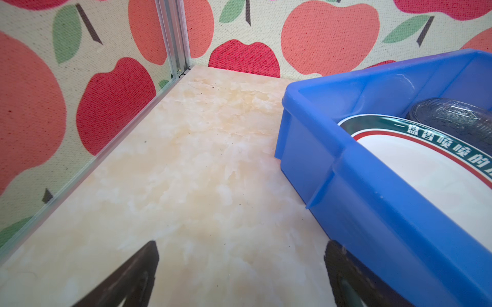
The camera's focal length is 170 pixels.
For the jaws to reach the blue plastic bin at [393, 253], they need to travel 0.090 m to the right, 0.008 m down and 0.002 m forward.
